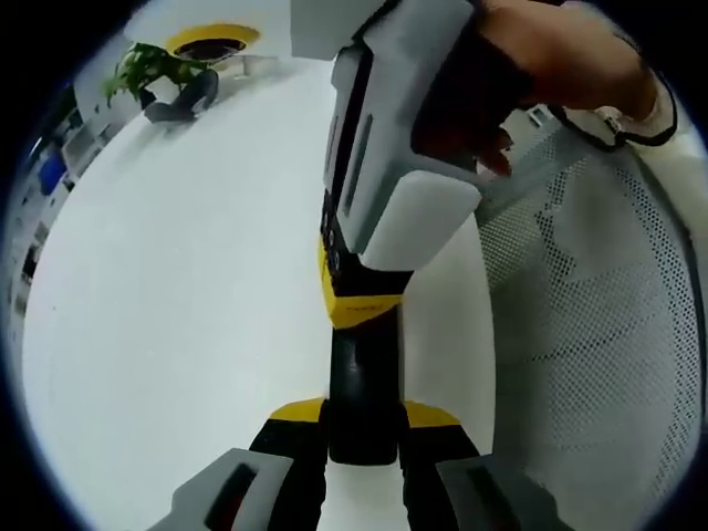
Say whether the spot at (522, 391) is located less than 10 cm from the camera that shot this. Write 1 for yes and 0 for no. 0
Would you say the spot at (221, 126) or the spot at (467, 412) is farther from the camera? spot at (221, 126)
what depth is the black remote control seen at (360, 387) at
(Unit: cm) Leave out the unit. 10.7
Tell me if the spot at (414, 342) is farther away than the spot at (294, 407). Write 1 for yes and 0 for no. 1
